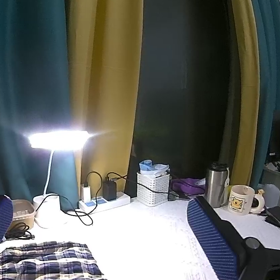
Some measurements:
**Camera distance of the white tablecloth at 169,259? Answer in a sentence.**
Looking through the camera, the white tablecloth at 169,259 is about 18.0 inches away.

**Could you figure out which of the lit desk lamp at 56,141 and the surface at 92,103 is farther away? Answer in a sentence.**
Seen from the camera, of the lit desk lamp at 56,141 and the surface at 92,103 the further one is the surface at 92,103.

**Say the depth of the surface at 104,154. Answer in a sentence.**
Seen from the camera, the surface at 104,154 lies at a depth of 28.3 inches.

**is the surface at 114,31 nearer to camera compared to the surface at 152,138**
Yes

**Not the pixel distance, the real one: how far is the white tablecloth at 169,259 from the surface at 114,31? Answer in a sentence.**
Measured point to point, the white tablecloth at 169,259 and the surface at 114,31 are 26.8 inches apart.

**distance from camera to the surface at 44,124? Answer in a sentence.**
In this image, the depth of the surface at 44,124 is roughly 20.6 inches.

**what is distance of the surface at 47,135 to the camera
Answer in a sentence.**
As far as I can tell, the surface at 47,135 is 17.5 inches from the camera.

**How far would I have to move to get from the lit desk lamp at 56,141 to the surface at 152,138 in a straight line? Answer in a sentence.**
The distance of the lit desk lamp at 56,141 from the surface at 152,138 is about 18.7 inches.

